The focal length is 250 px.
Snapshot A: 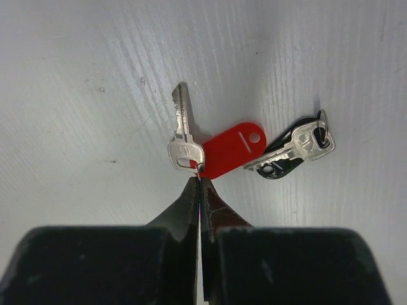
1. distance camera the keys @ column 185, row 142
About 15.1 cm.
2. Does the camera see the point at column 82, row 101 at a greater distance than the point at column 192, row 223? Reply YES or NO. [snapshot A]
YES.
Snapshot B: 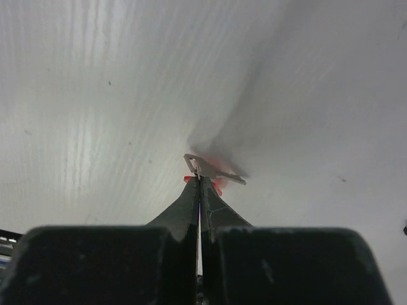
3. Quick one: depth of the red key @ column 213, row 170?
About 17.8 cm.
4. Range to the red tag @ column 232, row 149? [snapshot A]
About 14.6 cm.
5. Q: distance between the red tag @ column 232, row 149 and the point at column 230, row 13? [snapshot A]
About 7.0 cm.
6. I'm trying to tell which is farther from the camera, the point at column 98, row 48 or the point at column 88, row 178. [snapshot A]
The point at column 88, row 178.
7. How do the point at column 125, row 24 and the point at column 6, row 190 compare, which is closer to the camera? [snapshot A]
The point at column 125, row 24.
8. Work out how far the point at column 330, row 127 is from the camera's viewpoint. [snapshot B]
About 15.7 cm.
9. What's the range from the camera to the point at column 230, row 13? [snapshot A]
About 11.2 cm.
